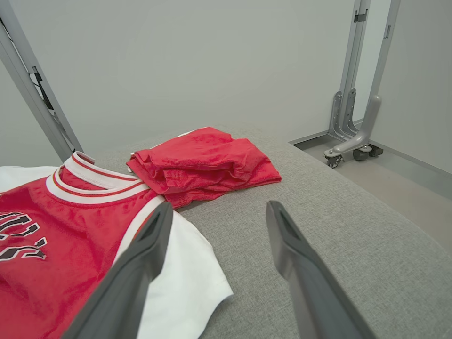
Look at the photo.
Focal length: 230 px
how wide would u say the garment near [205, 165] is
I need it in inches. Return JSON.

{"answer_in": 5.8}

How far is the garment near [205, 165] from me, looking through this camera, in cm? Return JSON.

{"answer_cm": 25.6}

